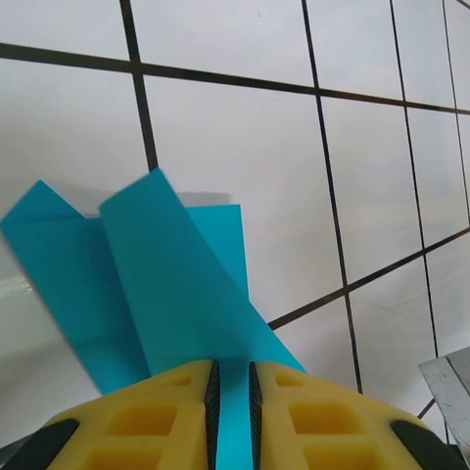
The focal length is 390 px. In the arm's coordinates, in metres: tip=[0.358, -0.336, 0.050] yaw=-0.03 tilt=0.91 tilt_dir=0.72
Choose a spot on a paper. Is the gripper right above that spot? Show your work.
Paper: at (163, 284)
Where the gripper would land: (231, 377)
Gap right in the picture ≈ -0.023 m
Gap up in the picture ≈ 0.023 m
Picture right, in the arm's axes = (cos(yaw), sin(yaw)) = (cos(-0.03), sin(-0.03)) = (1.000, -0.030)
Picture up, in the arm's axes = (-sin(yaw), cos(yaw)) = (0.030, 1.000)
Move = gap right × picture right + gap up × picture up = -0.023 × (1.000, -0.030) + 0.023 × (0.030, 1.000) = (-0.022, 0.024) m
Target = tip + move = (0.358, -0.336) + (-0.022, 0.024) = (0.336, -0.312) m
Distance to move = √((-0.022)² + 0.024²) = 0.033 m
Lined up (within 0.02 m)? 0.033 ≥ 0.02, so no
